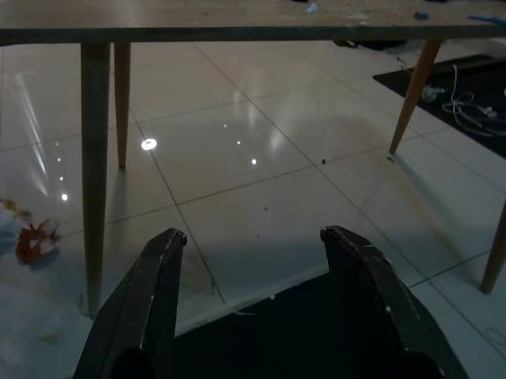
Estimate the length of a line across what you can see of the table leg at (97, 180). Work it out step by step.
Physical span ≈ 3.9 cm
Edge pixels: (83, 180), (105, 180)
Span in pixels = 105 − 83 = 22 px
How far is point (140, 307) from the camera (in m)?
0.072
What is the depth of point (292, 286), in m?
0.958
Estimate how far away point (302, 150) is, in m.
1.404
